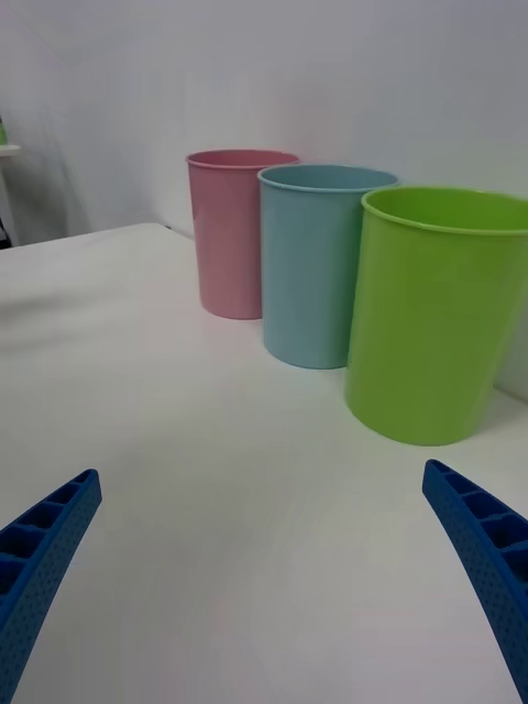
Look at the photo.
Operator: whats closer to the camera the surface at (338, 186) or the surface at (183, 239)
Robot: Out of the surface at (338, 186) and the surface at (183, 239), closest to the camera is the surface at (338, 186).
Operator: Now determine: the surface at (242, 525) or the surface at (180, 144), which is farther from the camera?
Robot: Of the surface at (242, 525) and the surface at (180, 144), the more remote from the camera is the surface at (180, 144).
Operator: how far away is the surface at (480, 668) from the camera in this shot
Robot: From where the picture was taken, the surface at (480, 668) is about 27.2 cm away.
